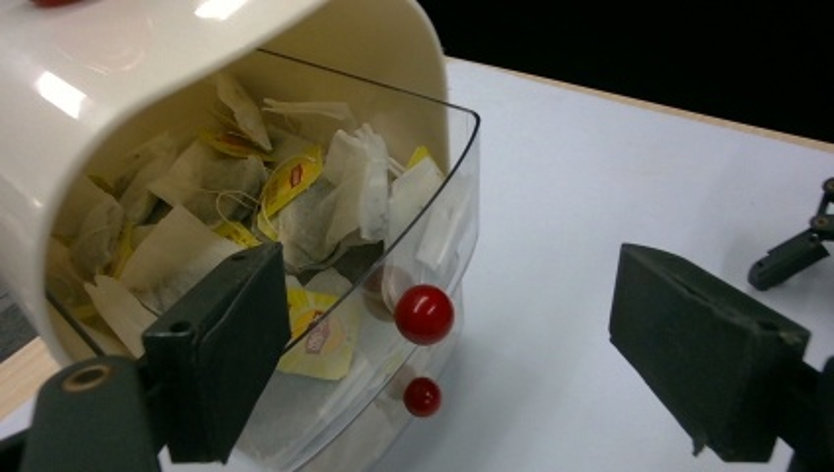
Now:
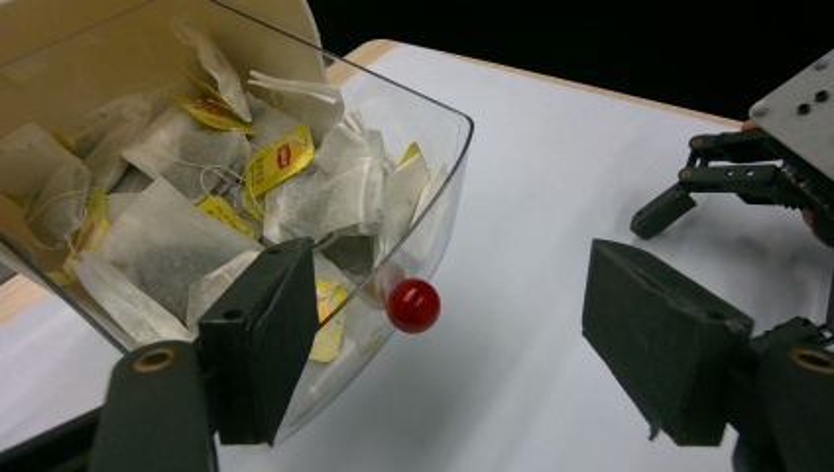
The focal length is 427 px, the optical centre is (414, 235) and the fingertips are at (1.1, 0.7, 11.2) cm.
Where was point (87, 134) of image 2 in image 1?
[124, 175]
